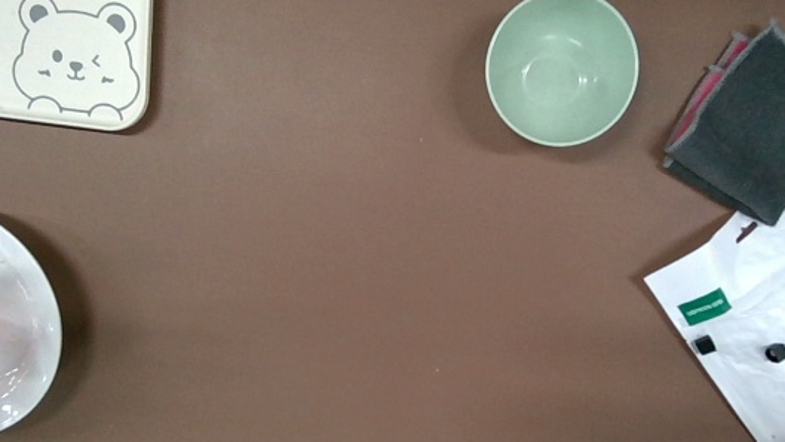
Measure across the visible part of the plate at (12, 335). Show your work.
Actual size ≈ 17.7 cm
Edges: (11, 236), (11, 424)
Apparent size = 424 - 236 = 188 px
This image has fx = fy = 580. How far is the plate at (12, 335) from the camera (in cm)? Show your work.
Depth = focal length · actual size / apparent size = 580 · 17.7 / 188 = 54.6 cm
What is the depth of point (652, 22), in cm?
49.5
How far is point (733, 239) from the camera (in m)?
0.511
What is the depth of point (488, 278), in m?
0.533
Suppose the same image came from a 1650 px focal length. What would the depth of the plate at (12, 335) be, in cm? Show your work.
Depth = focal length · actual size / apparent size = 1650 · 17.7 / 188 = 155.3 cm
